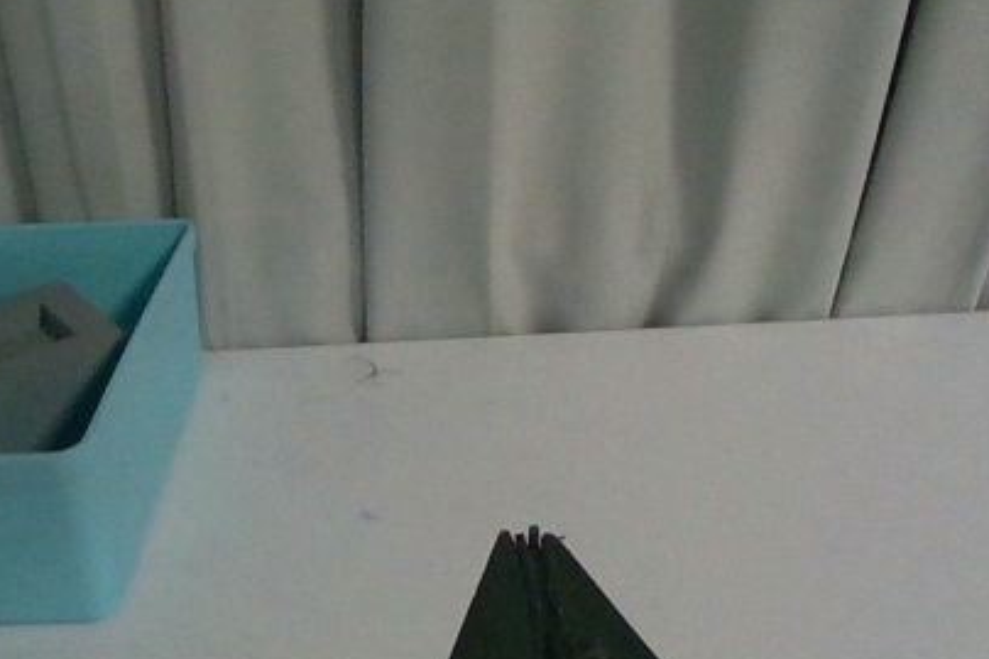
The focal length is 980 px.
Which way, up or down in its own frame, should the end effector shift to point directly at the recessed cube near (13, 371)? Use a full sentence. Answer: In the tool frame, the vertical direction toward the recessed cube near (13, 371) is down.
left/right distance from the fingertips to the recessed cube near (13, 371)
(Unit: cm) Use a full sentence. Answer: The side offset from the fingertips to the recessed cube near (13, 371) works out to 20.6 centimetres to the left.
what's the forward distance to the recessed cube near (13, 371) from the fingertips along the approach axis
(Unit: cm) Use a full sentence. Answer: For the fingertips to be even with the recessed cube near (13, 371), the arm must advance 33.2 centimetres.
